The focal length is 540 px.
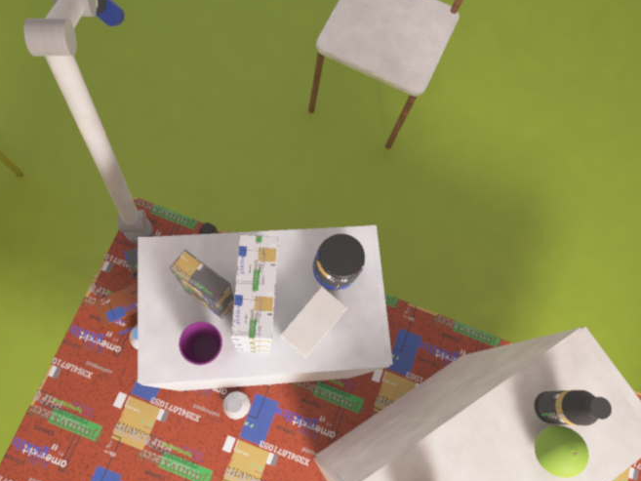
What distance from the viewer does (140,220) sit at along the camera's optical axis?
52.53 inches

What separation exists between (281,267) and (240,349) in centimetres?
17.2

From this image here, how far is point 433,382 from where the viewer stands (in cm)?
129.4

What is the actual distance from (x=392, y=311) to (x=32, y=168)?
65.93 inches

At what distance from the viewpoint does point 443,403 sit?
1.000m

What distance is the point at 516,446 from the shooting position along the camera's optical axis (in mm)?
852

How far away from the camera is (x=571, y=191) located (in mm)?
2463

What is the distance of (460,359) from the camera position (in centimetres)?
139.8

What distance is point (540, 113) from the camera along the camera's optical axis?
2.566 m

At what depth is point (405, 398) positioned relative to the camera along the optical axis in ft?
4.353

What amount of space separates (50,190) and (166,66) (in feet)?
2.471

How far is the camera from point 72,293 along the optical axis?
2.093 meters

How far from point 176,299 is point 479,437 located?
1.824ft

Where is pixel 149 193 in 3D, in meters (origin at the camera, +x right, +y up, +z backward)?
(-0.720, 0.197, -2.248)

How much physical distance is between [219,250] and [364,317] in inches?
11.51

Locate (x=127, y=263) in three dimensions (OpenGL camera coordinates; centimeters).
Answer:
(-49.5, -6.0, -135.8)

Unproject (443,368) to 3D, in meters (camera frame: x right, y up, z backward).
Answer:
(0.323, -0.338, -1.427)

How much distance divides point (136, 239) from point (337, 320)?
2.344 feet
